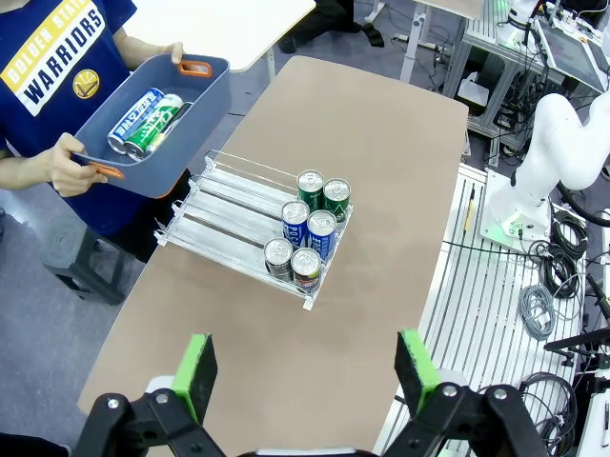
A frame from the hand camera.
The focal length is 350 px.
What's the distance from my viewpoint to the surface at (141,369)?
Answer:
Depth: 61.5 centimeters.
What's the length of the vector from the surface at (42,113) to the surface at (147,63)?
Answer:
About 23.1 centimeters, straight-line.
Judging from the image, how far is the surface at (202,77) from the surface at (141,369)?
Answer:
approx 60.8 centimeters
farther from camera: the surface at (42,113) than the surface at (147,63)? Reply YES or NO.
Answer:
NO
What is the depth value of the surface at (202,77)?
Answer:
Around 61.0 centimeters.
